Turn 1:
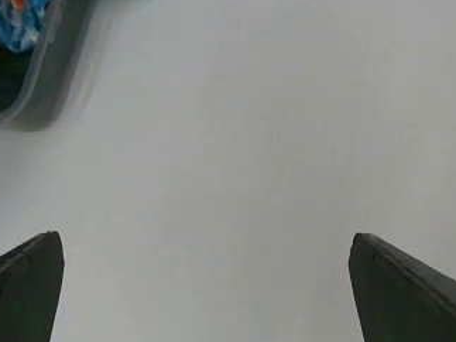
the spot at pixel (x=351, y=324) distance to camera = 42.1 centimeters
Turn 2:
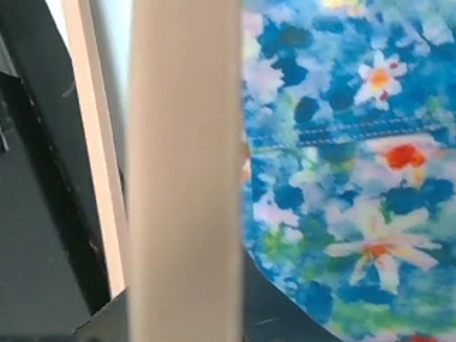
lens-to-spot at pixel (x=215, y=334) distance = 4.3 centimeters
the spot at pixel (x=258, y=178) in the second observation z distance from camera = 23.1 centimeters
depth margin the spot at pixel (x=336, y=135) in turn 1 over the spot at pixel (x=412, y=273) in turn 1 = 35.8 centimeters
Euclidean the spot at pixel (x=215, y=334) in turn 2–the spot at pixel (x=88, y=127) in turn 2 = 22.5 centimeters
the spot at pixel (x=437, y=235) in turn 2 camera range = 20.8 centimeters
